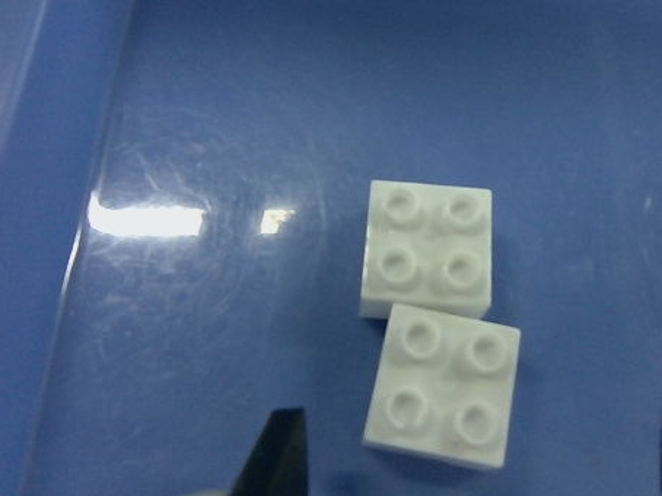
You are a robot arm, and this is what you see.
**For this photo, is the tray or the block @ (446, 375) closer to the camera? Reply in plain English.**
The block, I think.

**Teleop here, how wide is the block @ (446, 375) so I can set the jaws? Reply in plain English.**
Something like 32 millimeters.

